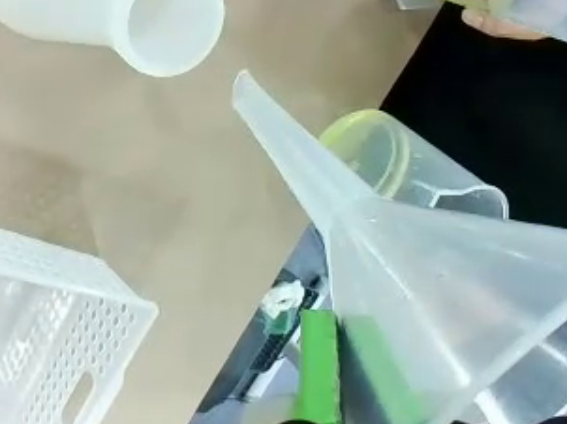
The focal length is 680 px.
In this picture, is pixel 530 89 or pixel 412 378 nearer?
pixel 412 378

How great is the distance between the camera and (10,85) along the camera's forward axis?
0.400 m

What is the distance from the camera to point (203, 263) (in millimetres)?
572

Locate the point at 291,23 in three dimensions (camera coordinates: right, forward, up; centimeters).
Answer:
(0.6, 50.3, 14.3)

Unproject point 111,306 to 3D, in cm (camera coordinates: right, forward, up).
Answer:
(-12.3, 47.7, -6.8)

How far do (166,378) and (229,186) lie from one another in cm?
19.8

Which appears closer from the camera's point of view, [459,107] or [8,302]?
[8,302]

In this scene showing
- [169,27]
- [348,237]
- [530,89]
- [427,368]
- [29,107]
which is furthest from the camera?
[530,89]

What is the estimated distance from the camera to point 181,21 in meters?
0.265

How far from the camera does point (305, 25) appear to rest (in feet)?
1.677

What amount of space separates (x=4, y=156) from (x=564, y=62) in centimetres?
44.4

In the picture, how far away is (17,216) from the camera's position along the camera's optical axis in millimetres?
448

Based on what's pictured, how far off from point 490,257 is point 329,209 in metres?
0.054

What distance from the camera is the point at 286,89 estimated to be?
1.743 ft

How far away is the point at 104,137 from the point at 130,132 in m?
0.020

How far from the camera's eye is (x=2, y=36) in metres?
0.383

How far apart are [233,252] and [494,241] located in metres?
0.455

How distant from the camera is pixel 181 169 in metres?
0.510

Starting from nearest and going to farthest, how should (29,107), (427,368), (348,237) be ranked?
(427,368)
(348,237)
(29,107)

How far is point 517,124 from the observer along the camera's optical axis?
21.66 inches

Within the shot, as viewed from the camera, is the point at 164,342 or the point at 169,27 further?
the point at 164,342

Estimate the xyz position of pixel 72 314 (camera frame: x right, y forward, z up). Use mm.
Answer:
(-163, 506, -79)

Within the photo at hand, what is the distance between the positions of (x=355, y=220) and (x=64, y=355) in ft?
1.334
